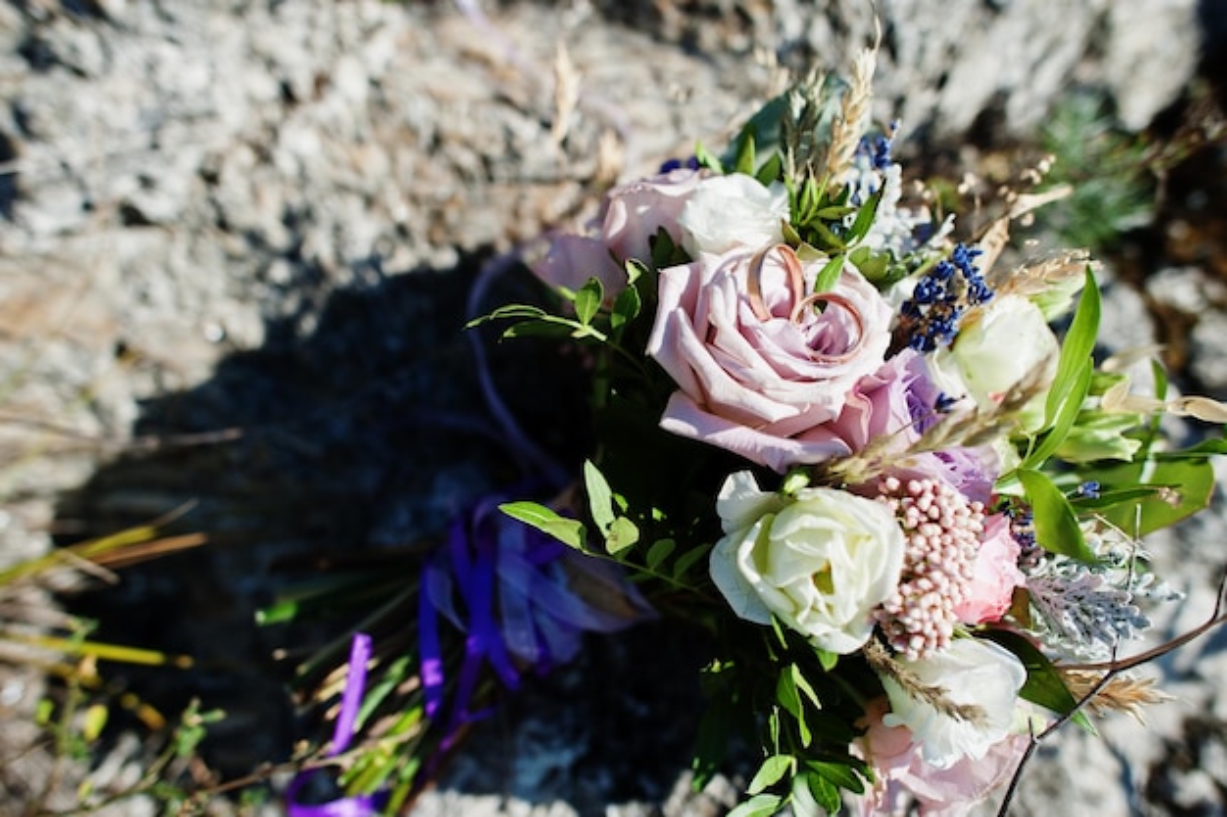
distance from camera to the blue lavender sprig at (941, 300)? [m]
Answer:
0.366
Tell me the distance from the viewpoint to the pink berry cluster at (930, 563). [m]
Answer:
0.339
Depth of the white rose at (806, 559) from the viewer? [m]
Answer:
0.333
How far does the pink berry cluster at (930, 563) sit from the pink rose at (765, 353)? [m]
Answer:
0.072
How far apart, point to point, are the blue lavender sprig at (941, 300) and the white rose at (806, 559)? [m]
Answer:
0.090
How far is it from the surface at (996, 573) over to the surface at (402, 608)? [m]
Answer:
0.243
Tell me the distance from the camera to the pink rose at (765, 353). [m]
Answer:
0.335
From the camera, how far is the surface at (996, 573)? [m]
Answer:
0.345
